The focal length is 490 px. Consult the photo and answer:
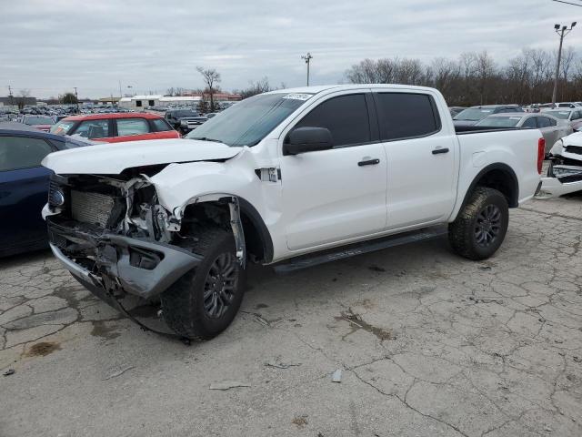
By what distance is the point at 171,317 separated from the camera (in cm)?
356

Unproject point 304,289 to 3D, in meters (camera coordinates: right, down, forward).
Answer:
(0.13, 0.70, 4.87)

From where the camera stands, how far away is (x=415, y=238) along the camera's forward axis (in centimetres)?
502

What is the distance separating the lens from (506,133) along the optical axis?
5.61m

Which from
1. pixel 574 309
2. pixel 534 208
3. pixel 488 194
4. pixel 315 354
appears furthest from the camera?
pixel 534 208

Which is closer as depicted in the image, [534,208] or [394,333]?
[394,333]

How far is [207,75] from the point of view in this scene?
222ft

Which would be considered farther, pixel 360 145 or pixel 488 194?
pixel 488 194

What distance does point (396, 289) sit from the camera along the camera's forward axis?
4.81 m

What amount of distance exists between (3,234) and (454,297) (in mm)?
4813

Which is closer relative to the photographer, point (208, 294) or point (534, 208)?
point (208, 294)

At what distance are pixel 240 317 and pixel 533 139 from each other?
4.09m

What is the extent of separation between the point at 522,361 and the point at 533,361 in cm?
8

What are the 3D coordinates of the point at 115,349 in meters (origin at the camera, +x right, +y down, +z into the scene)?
(-1.33, 0.99, 3.71)

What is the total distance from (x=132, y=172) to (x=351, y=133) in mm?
2001

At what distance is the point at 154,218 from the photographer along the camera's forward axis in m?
3.42

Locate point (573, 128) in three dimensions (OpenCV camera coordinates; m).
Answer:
(8.94, -2.83, 15.53)

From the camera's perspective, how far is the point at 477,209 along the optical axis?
5.35 metres

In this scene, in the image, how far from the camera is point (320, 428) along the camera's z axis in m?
2.80

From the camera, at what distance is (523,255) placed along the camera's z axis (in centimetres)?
588

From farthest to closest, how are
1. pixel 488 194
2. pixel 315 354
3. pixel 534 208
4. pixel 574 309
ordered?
pixel 534 208 → pixel 488 194 → pixel 574 309 → pixel 315 354

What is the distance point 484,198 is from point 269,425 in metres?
3.70

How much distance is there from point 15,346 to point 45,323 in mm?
394
